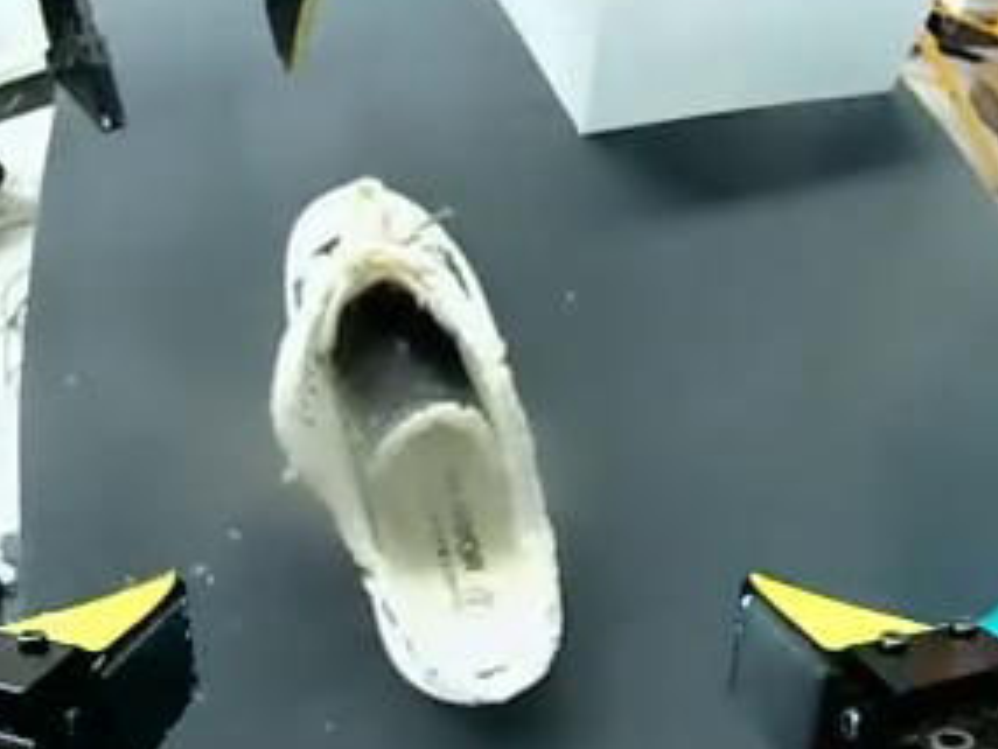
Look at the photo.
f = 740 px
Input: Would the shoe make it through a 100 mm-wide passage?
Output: Yes.
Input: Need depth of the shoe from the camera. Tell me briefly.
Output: 273 mm or so.
